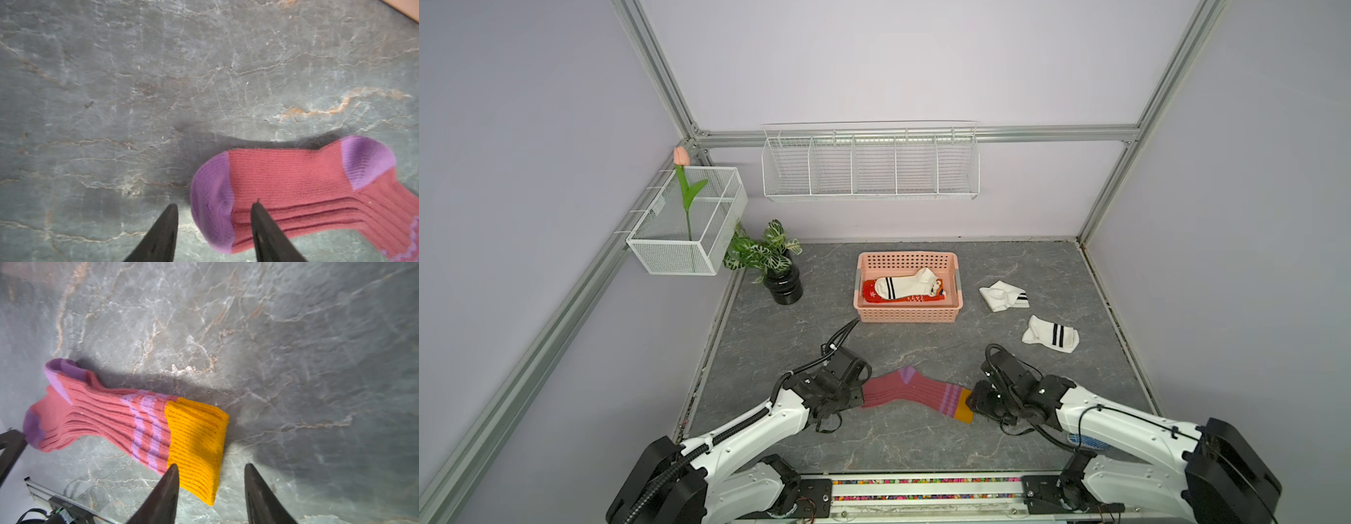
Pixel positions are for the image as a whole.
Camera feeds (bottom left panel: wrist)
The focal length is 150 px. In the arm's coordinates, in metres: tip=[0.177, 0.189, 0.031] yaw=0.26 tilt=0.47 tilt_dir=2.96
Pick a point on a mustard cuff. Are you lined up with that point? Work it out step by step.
Mustard cuff: at (194, 438)
Going straight down, the gripper lands at: (217, 462)
Error right in the image ≈ -0.017 m
Error up in the image ≈ 0.015 m
Image right, in the arm's axes = (cos(yaw), sin(yaw)) = (cos(0.26), sin(0.26)) = (0.966, 0.257)
Image up, in the arm's axes = (-sin(yaw), cos(yaw)) = (-0.257, 0.966)
Move = error right · image right + error up · image up = -0.017 · (0.966, 0.257) + 0.015 · (-0.257, 0.966) = (-0.020, 0.010) m
Target = tip + move = (0.177, 0.189) + (-0.020, 0.010) = (0.157, 0.199) m
Length of the move = √((-0.020)² + 0.010²) = 0.022 m
Lined up (within 0.02 m)? 0.022 ≥ 0.02, so no
